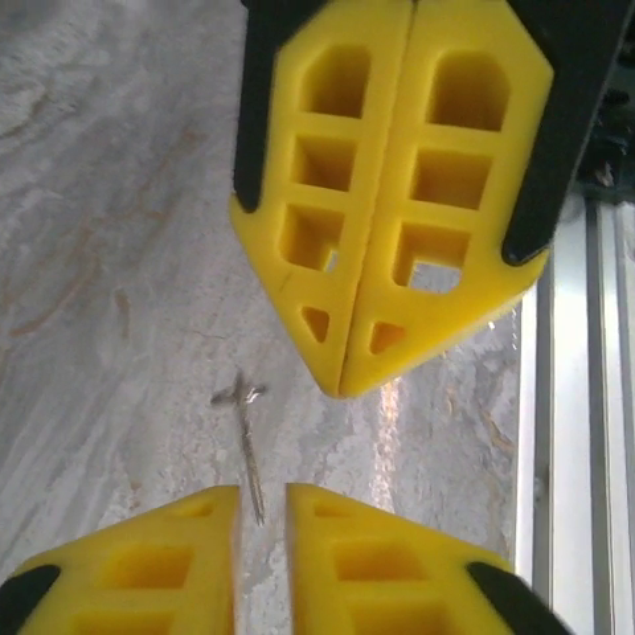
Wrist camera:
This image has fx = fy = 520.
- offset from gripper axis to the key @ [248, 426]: Left 0.5 cm, down 7.2 cm
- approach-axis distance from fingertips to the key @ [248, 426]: 12.0 cm
